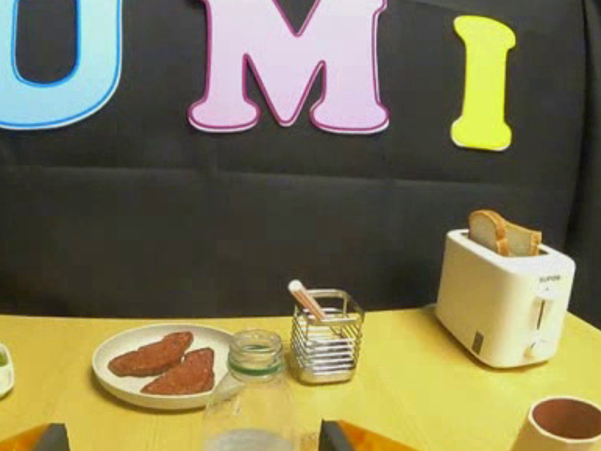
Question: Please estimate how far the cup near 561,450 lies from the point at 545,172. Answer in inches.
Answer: Just about 35.4 in.

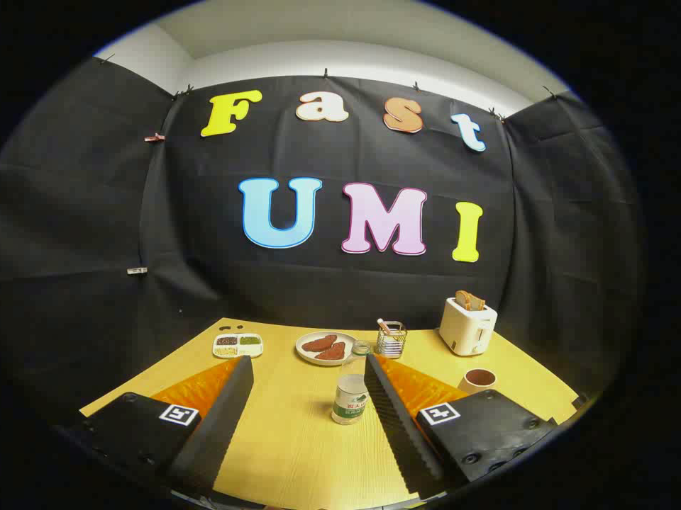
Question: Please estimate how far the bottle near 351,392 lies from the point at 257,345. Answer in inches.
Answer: Just about 16.2 in.

